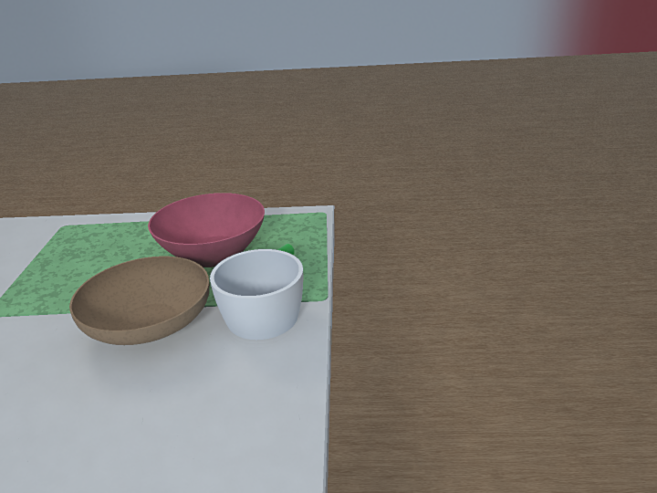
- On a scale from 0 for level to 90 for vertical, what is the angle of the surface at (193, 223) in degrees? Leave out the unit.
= 51
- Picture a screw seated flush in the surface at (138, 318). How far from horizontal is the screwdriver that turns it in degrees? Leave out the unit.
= 90
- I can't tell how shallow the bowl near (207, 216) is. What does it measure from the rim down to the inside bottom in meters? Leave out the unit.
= 0.05
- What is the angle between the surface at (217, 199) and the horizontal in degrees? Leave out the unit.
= 70
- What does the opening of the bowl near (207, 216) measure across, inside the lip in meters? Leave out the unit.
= 0.16
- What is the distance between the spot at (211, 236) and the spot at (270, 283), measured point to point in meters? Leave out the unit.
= 0.19
